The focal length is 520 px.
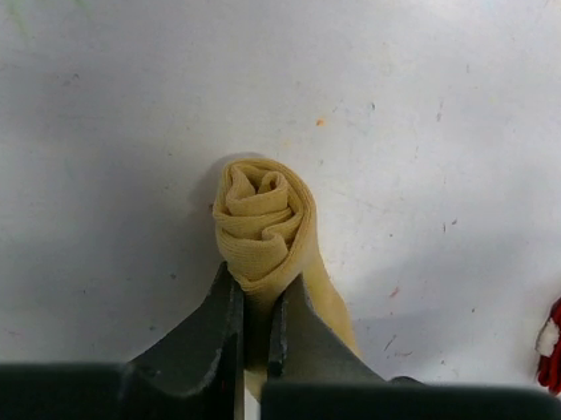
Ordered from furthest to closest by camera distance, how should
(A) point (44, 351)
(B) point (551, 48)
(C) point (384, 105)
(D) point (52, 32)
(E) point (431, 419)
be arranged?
(B) point (551, 48), (C) point (384, 105), (A) point (44, 351), (D) point (52, 32), (E) point (431, 419)

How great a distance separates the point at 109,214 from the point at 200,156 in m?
0.03

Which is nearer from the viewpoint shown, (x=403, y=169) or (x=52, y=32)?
(x=52, y=32)

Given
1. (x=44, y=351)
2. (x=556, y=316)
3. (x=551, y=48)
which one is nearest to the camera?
(x=44, y=351)

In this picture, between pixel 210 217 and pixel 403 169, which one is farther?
pixel 403 169

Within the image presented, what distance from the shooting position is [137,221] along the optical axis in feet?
0.46

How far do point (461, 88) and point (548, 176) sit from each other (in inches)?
3.93

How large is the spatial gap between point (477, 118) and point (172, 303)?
5.55 inches

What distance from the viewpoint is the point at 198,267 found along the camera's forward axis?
0.16 meters

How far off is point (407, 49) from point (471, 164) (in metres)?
0.07

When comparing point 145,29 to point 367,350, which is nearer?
point 145,29

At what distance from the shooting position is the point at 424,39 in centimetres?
17.6

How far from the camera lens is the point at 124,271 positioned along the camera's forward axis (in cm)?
14.2

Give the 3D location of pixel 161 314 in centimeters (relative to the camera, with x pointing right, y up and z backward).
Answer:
(-3.5, -3.1, -15.4)

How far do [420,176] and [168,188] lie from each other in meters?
0.10

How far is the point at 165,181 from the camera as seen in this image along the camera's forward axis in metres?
0.14

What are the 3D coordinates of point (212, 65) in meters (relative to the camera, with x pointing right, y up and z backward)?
(-0.018, 0.037, -0.135)

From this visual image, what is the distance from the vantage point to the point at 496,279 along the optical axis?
272 millimetres

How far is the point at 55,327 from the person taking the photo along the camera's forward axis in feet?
0.45

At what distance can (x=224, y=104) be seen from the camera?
141 mm

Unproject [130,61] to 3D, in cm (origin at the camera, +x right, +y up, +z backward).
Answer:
(-3.5, 3.5, -12.3)

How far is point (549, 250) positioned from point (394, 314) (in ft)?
0.42

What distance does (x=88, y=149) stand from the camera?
0.12 metres
